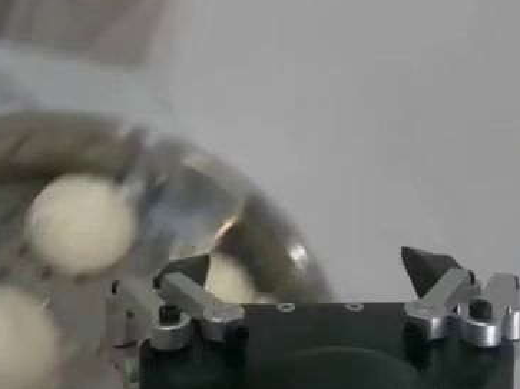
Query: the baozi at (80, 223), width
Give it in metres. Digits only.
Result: 0.074
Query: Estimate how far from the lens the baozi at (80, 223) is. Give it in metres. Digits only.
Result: 0.339
